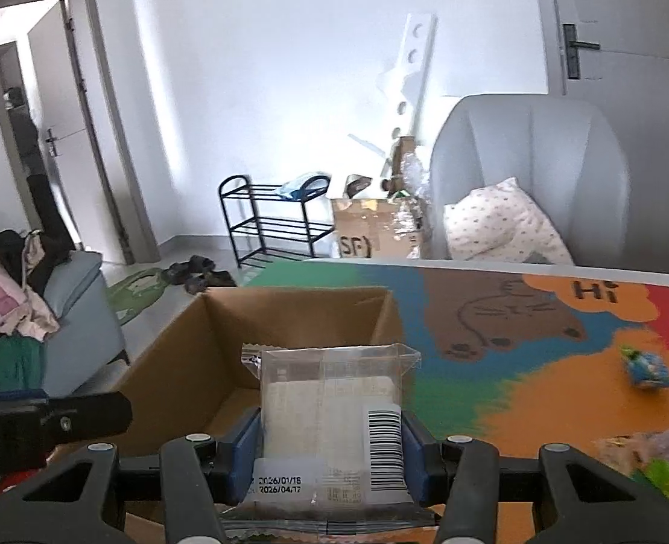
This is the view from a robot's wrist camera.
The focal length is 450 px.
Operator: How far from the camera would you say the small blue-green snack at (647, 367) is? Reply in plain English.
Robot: Seen from the camera, the small blue-green snack at (647, 367) lies at a depth of 0.9 feet.
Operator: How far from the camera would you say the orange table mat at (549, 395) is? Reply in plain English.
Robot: Seen from the camera, the orange table mat at (549, 395) lies at a depth of 1.1 feet.
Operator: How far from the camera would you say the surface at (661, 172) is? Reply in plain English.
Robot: Seen from the camera, the surface at (661, 172) lies at a depth of 4.9 feet.
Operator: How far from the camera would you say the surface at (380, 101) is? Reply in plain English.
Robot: Seen from the camera, the surface at (380, 101) lies at a depth of 6.4 feet.
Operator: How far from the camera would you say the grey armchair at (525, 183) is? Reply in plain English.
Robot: Seen from the camera, the grey armchair at (525, 183) lies at a depth of 3.3 feet.
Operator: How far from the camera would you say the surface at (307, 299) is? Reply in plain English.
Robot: Seen from the camera, the surface at (307, 299) lies at a depth of 1.1 feet.
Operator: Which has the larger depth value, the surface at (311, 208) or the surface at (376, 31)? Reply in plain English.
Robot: Between the surface at (311, 208) and the surface at (376, 31), the object deeper in the scene is the surface at (311, 208).
